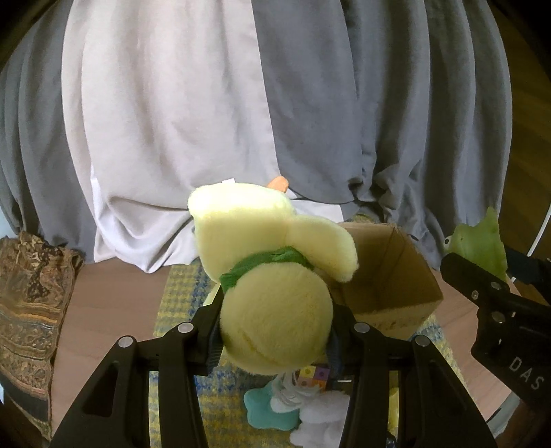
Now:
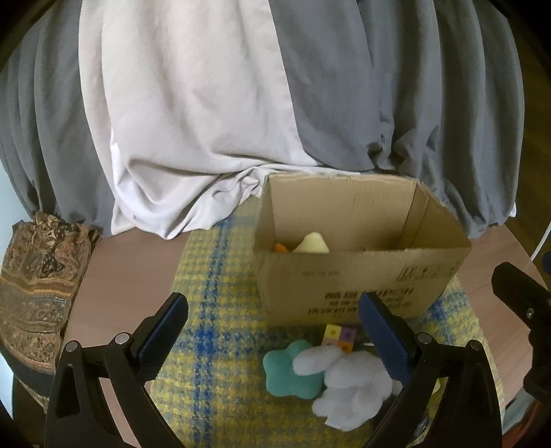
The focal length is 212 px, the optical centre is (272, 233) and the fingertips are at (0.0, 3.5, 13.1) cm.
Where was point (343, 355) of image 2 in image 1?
[317, 395]
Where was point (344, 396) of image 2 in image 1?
[317, 430]
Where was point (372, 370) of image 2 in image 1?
[342, 409]
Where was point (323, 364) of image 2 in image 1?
[298, 402]
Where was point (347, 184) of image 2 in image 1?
[323, 231]
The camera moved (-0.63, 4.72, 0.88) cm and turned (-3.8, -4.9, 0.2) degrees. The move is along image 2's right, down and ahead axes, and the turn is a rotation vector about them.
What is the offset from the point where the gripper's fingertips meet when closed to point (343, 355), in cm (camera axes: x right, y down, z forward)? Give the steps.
Match in image 1: (317, 395)
Lens distortion: too large to triangulate
Depth ≈ 19.3 cm
Right of the camera ≈ 7.7 cm
Down from the camera ≈ 13.1 cm
Offset = (right, down, depth) - fingertips = (7.7, 13.1, 19.3) - (0.0, 3.5, 13.1) = (7.7, 9.6, 6.2) cm
Between the fingers? no
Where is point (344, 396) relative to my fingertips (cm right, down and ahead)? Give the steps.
Match in image 1: (317, 430)
Lens distortion: too large to triangulate
Depth ≈ 15.0 cm
Right of the camera ≈ 7.0 cm
Down from the camera ≈ 15.6 cm
Offset = (right, down, depth) - fingertips = (7.0, 15.6, 15.0) - (0.0, 3.5, 13.1) = (7.0, 12.1, 1.9) cm
Between the fingers? no
